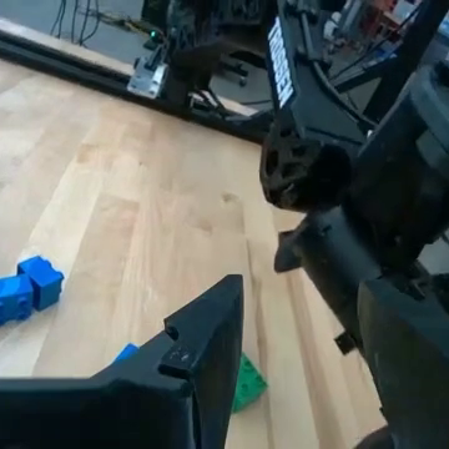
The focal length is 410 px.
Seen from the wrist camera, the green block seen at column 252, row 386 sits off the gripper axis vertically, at 0.188 m down.
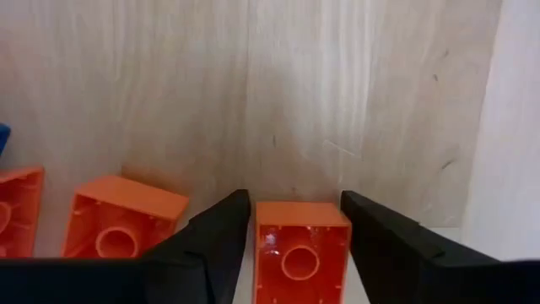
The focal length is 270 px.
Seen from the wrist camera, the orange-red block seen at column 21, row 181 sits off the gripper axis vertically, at 0.013 m up.
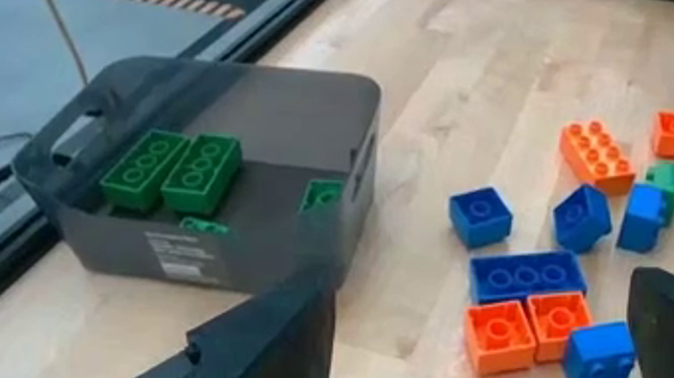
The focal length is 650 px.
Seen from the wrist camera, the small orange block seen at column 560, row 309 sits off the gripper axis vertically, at 0.128 m down.
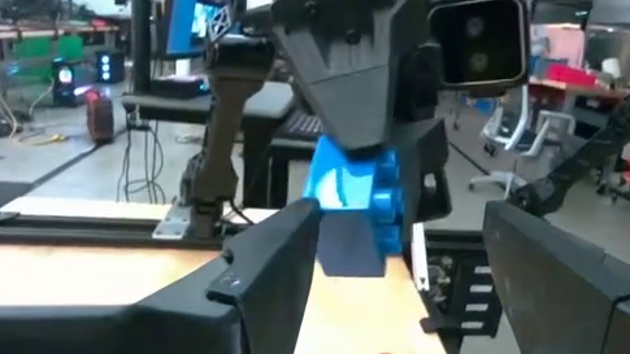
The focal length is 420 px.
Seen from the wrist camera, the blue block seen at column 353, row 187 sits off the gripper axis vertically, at 0.004 m up.
